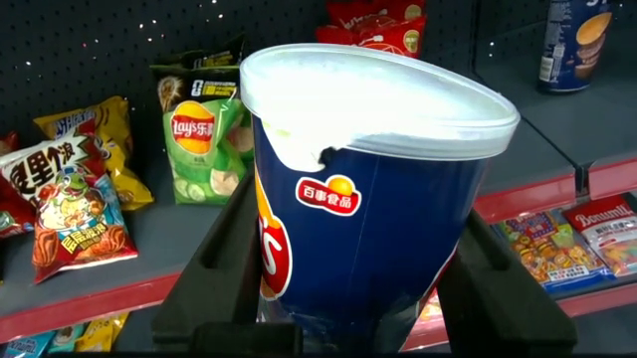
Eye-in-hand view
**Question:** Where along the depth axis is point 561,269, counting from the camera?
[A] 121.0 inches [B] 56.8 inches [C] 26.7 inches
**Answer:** [C]

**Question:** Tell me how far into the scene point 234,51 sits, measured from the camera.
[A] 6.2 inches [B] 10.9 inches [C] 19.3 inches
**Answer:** [C]

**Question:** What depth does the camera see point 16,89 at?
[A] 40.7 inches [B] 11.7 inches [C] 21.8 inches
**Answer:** [C]

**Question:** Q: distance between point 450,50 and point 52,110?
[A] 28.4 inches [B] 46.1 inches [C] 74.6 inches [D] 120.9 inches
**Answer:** [A]

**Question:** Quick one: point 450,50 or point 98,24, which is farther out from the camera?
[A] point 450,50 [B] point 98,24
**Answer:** [A]

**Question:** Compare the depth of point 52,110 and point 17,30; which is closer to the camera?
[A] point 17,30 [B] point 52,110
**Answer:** [A]

